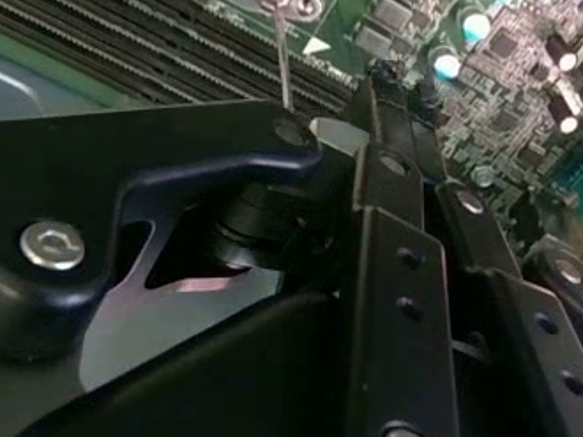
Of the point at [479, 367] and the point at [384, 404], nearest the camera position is the point at [384, 404].
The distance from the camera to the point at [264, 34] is 8.3 inches.
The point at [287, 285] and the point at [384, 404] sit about 1.8 inches from each other.
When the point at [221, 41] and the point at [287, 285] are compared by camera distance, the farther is the point at [221, 41].
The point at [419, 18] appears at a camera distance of 8.0 inches.
